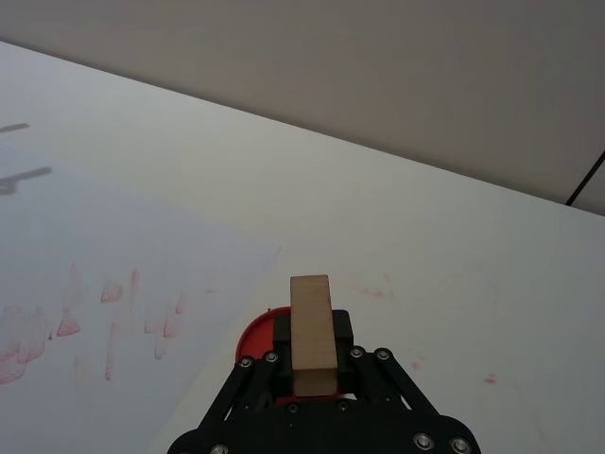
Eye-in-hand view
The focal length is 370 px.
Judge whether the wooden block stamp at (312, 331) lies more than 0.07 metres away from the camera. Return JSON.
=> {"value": true}
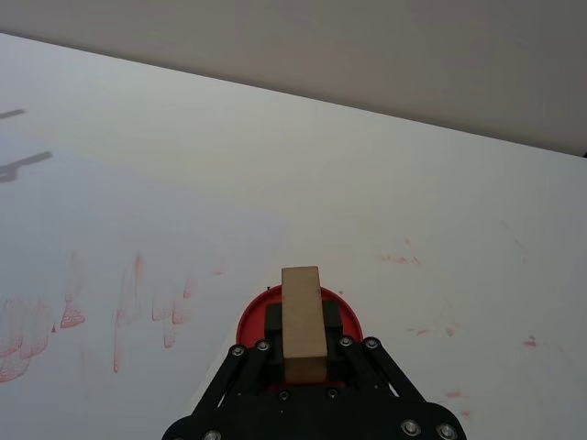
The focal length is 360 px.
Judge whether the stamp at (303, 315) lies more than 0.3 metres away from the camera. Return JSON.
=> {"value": false}
